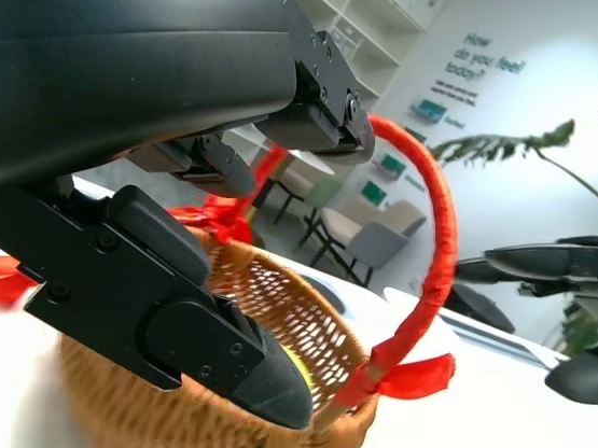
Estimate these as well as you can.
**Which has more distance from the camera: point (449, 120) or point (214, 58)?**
point (449, 120)

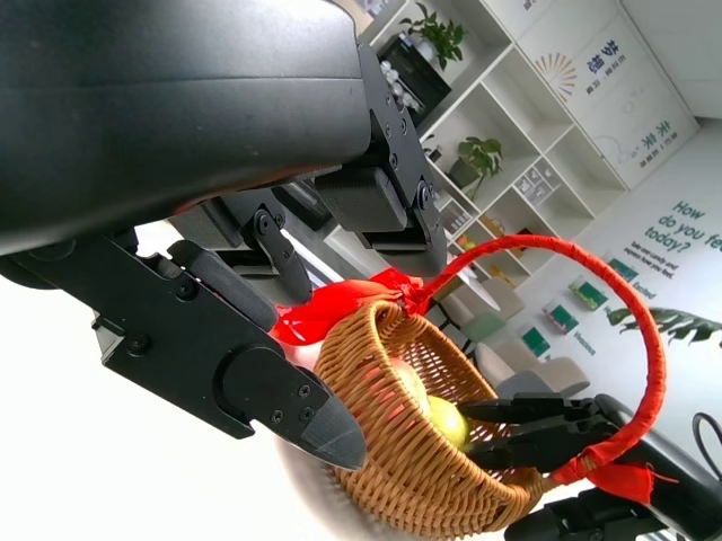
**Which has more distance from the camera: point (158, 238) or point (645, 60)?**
point (645, 60)

